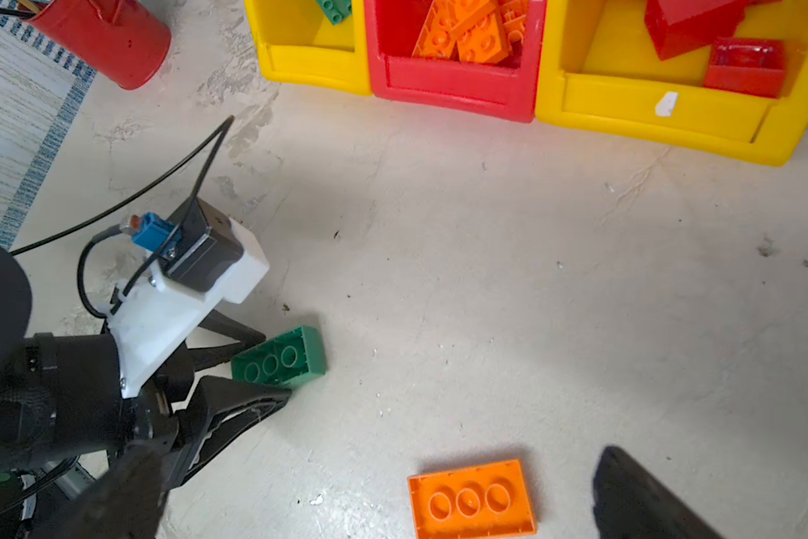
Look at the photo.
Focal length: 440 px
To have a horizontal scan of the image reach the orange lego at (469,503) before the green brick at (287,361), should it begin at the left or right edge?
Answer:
right
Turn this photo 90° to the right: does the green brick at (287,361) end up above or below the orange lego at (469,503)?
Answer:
above
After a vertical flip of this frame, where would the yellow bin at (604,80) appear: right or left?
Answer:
right
